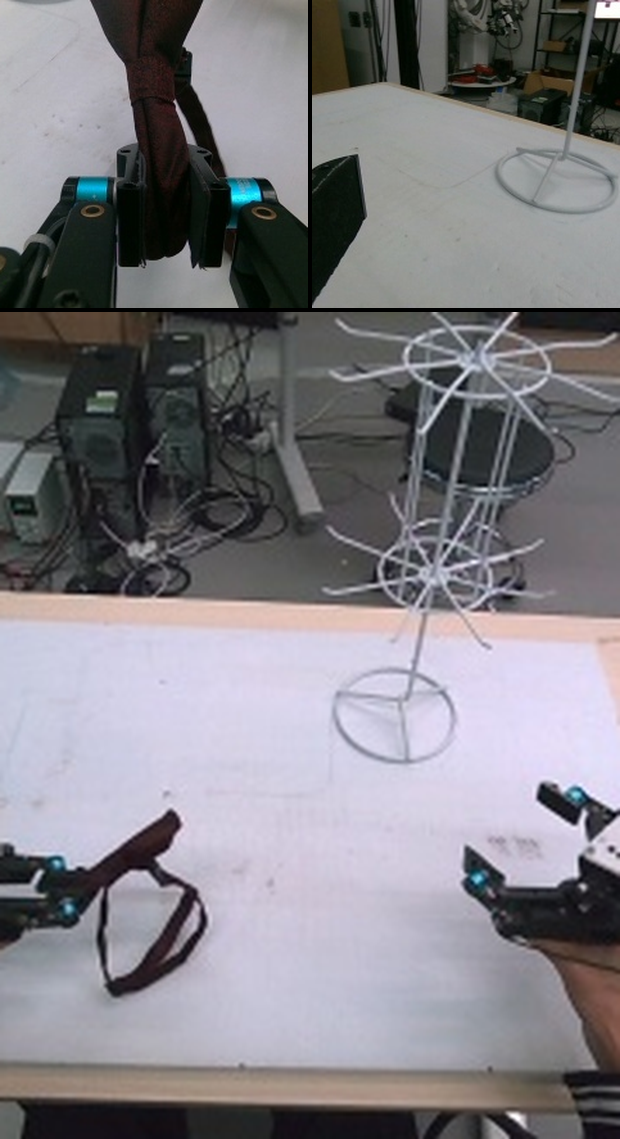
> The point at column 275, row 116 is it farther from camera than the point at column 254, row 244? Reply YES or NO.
YES
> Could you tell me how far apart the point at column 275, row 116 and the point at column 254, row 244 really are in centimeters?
21 cm
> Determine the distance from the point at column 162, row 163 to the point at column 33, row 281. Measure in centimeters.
5 cm
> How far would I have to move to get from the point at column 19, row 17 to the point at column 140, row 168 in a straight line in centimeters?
31 cm
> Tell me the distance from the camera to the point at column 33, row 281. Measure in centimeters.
6 cm
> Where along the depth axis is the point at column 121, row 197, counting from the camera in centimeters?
8 cm
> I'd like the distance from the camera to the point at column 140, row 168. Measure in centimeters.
9 cm
